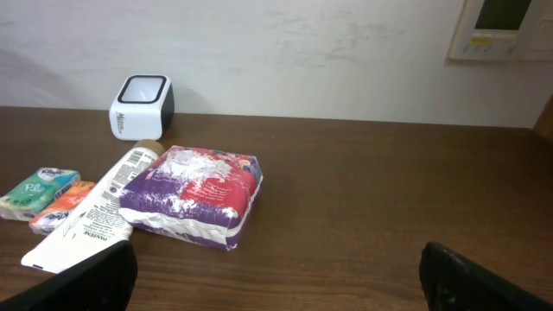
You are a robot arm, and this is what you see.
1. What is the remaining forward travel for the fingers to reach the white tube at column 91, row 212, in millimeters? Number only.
164
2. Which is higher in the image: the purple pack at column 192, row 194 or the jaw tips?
The purple pack at column 192, row 194
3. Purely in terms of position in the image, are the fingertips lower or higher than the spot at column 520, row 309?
Higher
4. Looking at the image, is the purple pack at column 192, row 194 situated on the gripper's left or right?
left
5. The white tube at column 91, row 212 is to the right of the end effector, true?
No
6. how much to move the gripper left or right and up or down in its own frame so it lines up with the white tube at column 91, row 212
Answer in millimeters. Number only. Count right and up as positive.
-191, -103
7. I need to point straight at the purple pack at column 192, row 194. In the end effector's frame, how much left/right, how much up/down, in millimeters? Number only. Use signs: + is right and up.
-84, -83
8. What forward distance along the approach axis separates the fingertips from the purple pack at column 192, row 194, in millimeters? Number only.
168
